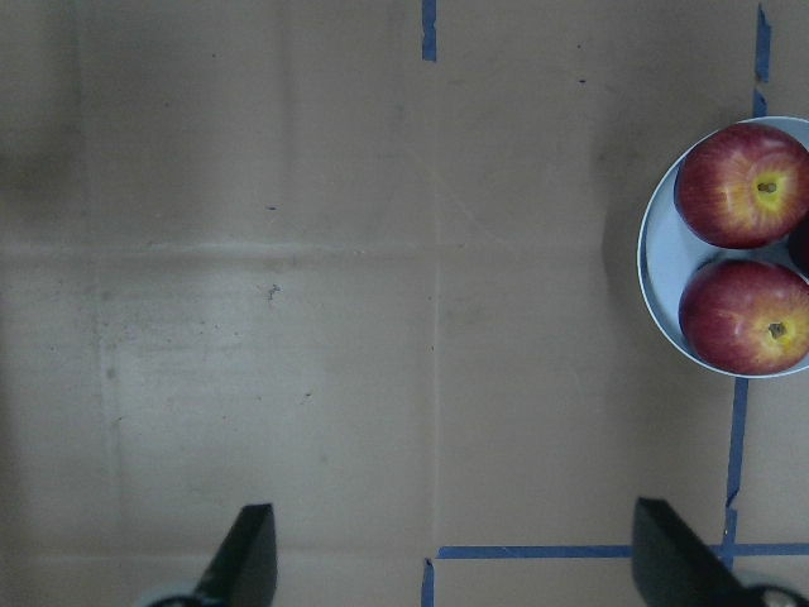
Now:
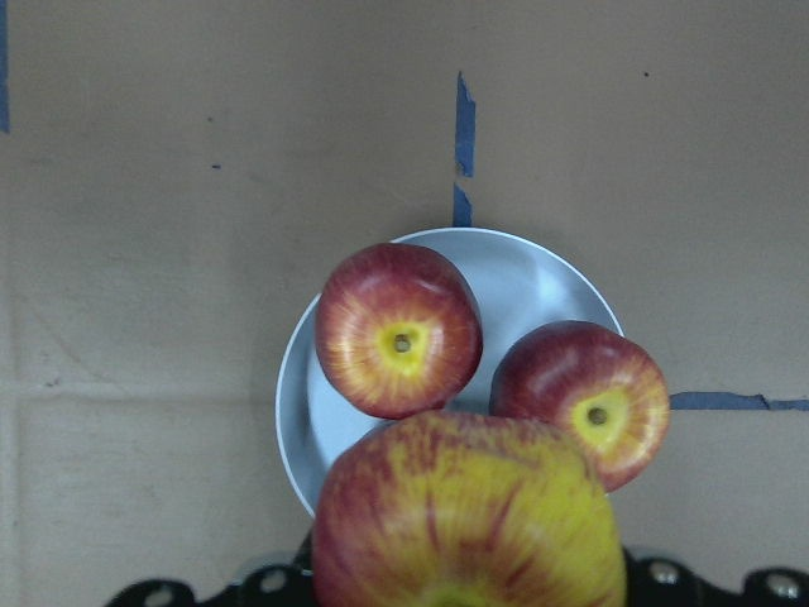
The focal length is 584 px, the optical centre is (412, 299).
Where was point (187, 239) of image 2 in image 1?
[560, 136]
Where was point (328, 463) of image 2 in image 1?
[661, 296]
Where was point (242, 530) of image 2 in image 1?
[593, 350]
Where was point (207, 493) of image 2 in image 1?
[569, 323]
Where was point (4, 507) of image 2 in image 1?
[423, 337]
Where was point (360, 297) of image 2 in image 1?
[743, 155]
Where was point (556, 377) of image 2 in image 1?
out of view
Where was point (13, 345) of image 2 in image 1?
[434, 218]
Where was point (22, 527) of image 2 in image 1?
[435, 352]
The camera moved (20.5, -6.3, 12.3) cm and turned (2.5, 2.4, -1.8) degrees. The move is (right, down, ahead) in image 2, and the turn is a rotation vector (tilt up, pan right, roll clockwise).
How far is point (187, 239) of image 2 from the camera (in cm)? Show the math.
Match in image 1: (560, 136)
Lens distortion: small
Without the rotation = (560, 136) rotated by (-2.5, -2.4, 1.8) degrees = (537, 169)
Parallax in x = 537 − 187 = 350 px
Pixels from centre = 537 − 412 = 125 px
Depth = (focal length × move right − pixels from centre × move ahead) / parallax = (584 × 20.5 − 125 × 12.3) / 350 = (11972 − 1537.5) / 350 = 10434.5 / 350 = 29.8 cm
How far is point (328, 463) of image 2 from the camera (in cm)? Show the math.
Match in image 1: (661, 296)
Lens distortion: small
Without the rotation = (661, 296) rotated by (-2.5, -2.4, 1.8) degrees = (632, 329)
Parallax in x = 632 − 328 = 304 px
Pixels from centre = 632 − 412 = 220 px
Depth = (focal length × move right − pixels from centre × move ahead) / parallax = (584 × 20.5 − 220 × 12.3) / 304 = (11972 − 2706) / 304 = 9266 / 304 = 30.5 cm
